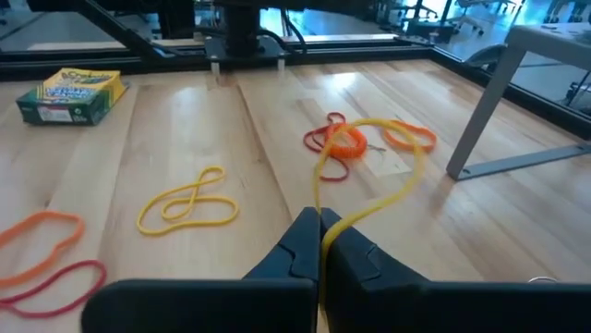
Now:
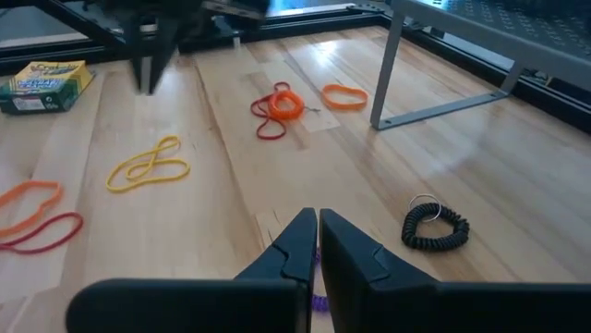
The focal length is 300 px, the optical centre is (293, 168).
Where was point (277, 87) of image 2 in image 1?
[331, 118]
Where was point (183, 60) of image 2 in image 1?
[223, 79]
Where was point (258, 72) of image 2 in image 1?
[307, 99]
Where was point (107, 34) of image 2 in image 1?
[146, 45]
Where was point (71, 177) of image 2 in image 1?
[95, 209]
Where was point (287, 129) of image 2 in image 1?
[350, 169]
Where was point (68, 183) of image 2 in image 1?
[91, 218]
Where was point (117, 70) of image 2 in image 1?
[152, 84]
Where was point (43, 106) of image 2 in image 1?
[70, 119]
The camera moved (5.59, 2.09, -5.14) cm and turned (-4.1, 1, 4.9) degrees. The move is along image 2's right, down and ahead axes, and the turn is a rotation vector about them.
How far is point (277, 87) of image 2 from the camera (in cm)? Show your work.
Same point in image 1: (331, 118)
Lens distortion: small
Corrected for the turn = (331, 118) rotated by (4.1, -1, -4.9) degrees = (321, 93)
Parallax in x = 321 − 277 = 44 px
Pixels from centre = 321 − 293 = 28 px
Depth = (focal length × move right − pixels from centre × move ahead) / parallax = (300 × 5.59 − 28 × (-5.14)) / 44 = (1677 − (-143.92)) / 44 = 1820.92 / 44 = 41.4 cm
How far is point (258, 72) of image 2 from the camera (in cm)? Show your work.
Same point in image 1: (307, 99)
Lens distortion: small
Corrected for the turn = (307, 99) rotated by (4.1, -1, -4.9) degrees = (295, 75)
Parallax in x = 295 − 258 = 37 px
Pixels from centre = 295 − 293 = 2 px
Depth = (focal length × move right − pixels from centre × move ahead) / parallax = (300 × 5.59 − 2 × (-5.14)) / 37 = (1677 − (-10.28)) / 37 = 1687.28 / 37 = 45.6 cm
